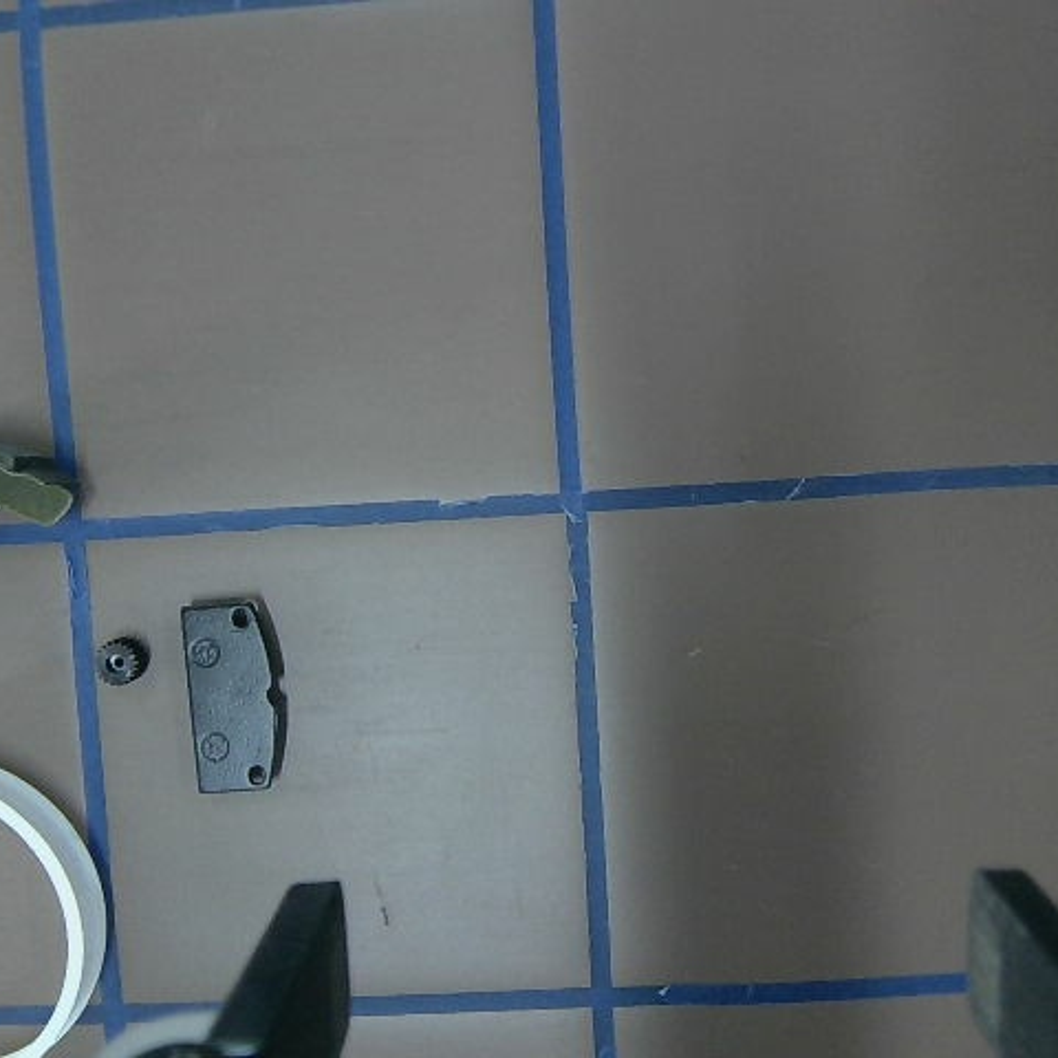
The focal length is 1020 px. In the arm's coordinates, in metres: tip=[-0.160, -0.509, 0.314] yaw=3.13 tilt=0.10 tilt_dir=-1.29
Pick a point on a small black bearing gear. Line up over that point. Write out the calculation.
Small black bearing gear: at (120, 662)
Where the gripper would land: (623, 643)
Gap right in the image ≈ -0.239 m
Gap up in the image ≈ -0.004 m
Image right, in the arm's axes = (cos(yaw), sin(yaw)) = (cos(3.13), sin(3.13)) = (-1.000, 0.012)
Image up, in the arm's axes = (-sin(yaw), cos(yaw)) = (-0.012, -1.000)
Move = gap right × image right + gap up × image up = -0.239 × (-1.000, 0.012) + (-0.004) × (-0.012, -1.000) = (0.239, 0.001) m
New position = tip + move = (-0.160, -0.509) + (0.239, 0.001) = (0.079, -0.508) m
Length of the move = √(0.239² + 0.001²) = 0.239 m
Lined up to begin with (within 0.02 m)? 0.239 ≥ 0.02, so no
